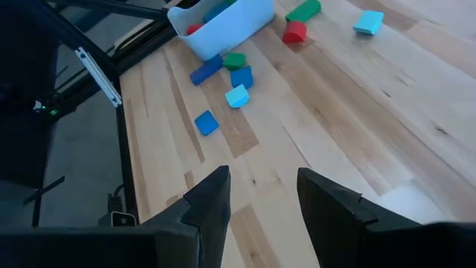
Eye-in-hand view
What is the Euclidean distance from the gripper fingertips to the green block seen at 235,59?
(A) 19.7 centimeters
(B) 37.2 centimeters
-> (B) 37.2 centimeters
